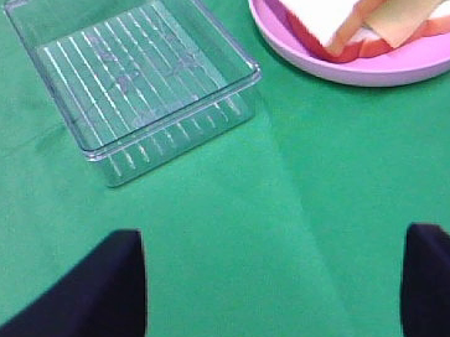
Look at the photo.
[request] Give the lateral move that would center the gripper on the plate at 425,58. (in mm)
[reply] right 131 mm
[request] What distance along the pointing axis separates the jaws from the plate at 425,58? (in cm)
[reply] 37.2 cm
